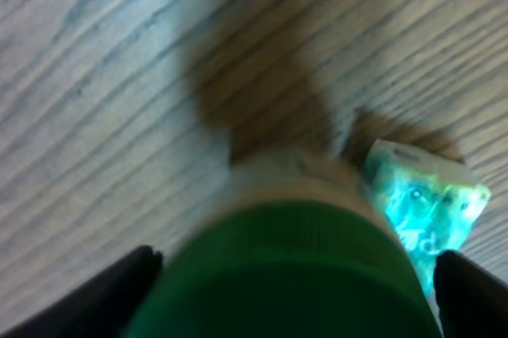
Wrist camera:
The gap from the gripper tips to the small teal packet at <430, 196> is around 8 cm.
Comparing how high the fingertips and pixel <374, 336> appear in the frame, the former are higher.
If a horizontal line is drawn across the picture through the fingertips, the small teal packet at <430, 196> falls above it.
